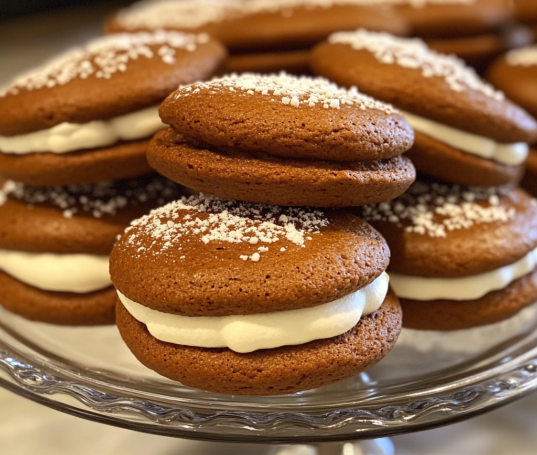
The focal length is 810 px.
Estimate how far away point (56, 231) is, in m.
0.271
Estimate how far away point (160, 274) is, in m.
0.218
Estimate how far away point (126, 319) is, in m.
0.236
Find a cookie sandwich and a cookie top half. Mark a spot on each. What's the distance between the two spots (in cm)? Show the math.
Cookie sandwich: at (254, 295), depth ~ 21.0 cm
Cookie top half: at (243, 257), depth ~ 21.6 cm
Offset in the image plane ~ 1.0 cm
Depth offset = 21.6 - 21.0 = 0.6 cm
Straight-line distance = sqrt(offset in the image plane**2 + depth offset**2) = sqrt(1.0**2 + 0.6**2) = 1.2 cm
